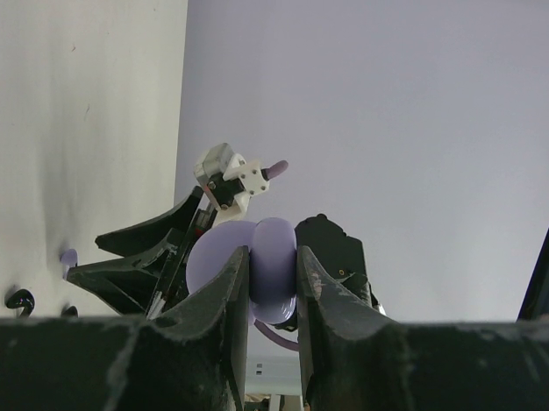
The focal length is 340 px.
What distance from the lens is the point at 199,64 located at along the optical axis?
728 millimetres

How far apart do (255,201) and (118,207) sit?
385 mm

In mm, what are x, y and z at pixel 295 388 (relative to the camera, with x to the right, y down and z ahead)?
(31, 276, 510)

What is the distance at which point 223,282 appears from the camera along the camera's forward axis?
0.100 m

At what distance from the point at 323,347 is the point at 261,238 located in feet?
0.233

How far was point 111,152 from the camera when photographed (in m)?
0.402

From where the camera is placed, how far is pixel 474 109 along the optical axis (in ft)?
2.467

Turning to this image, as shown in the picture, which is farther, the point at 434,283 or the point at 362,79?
the point at 434,283

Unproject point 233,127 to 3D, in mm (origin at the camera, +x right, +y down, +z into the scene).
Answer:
(-90, -173, 759)

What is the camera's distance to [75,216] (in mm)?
339

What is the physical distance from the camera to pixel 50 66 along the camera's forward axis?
271 millimetres

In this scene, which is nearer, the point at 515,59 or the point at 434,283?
the point at 515,59

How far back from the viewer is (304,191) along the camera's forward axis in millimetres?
791

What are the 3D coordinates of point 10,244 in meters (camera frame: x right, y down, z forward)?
(-0.194, 0.028, 0.251)

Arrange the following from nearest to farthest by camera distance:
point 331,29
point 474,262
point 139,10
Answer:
point 139,10 < point 331,29 < point 474,262

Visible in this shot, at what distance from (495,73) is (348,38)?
332 millimetres

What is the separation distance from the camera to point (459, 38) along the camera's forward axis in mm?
721

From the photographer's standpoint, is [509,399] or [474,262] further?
[474,262]

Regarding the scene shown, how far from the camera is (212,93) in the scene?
74.2 centimetres

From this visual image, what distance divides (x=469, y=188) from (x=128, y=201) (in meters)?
0.732

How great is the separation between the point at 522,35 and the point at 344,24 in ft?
1.261

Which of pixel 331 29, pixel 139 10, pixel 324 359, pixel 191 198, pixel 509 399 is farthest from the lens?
pixel 331 29

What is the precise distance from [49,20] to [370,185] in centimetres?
66.4
